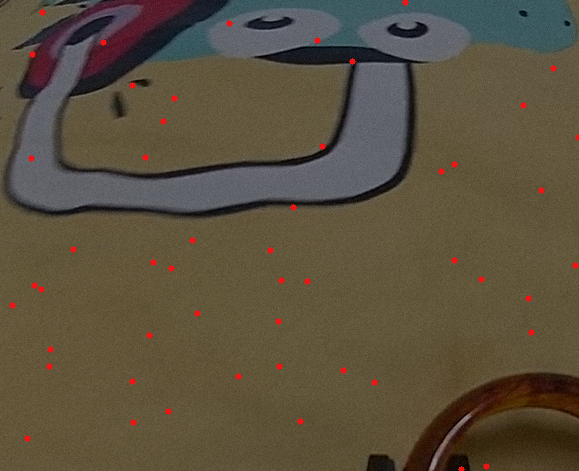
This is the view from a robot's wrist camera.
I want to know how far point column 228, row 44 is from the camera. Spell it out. thirty-one centimetres
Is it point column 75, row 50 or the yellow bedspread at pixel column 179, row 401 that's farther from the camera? point column 75, row 50
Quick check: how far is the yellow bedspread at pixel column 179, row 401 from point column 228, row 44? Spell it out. twenty-three centimetres
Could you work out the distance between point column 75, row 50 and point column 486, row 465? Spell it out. forty-one centimetres
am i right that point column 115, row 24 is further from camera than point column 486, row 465 yep
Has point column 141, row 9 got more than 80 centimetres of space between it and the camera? nope
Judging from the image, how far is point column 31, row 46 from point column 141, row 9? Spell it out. twelve centimetres
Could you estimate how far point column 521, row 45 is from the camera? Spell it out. twenty-nine centimetres
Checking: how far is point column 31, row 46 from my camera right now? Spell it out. forty-two centimetres
